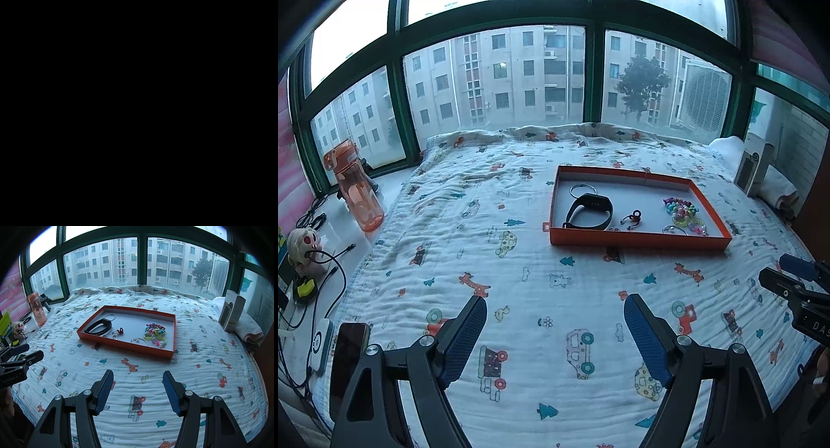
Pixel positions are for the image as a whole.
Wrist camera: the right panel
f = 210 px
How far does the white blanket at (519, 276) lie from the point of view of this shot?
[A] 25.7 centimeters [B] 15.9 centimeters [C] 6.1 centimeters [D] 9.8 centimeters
A

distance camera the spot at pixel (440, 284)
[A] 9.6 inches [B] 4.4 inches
A

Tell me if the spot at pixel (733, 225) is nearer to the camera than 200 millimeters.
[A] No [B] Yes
A

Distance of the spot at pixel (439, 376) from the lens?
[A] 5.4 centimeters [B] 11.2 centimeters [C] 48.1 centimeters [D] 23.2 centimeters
A

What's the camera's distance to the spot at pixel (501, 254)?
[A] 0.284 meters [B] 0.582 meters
A

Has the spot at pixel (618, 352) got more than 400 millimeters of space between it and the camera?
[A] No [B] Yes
A

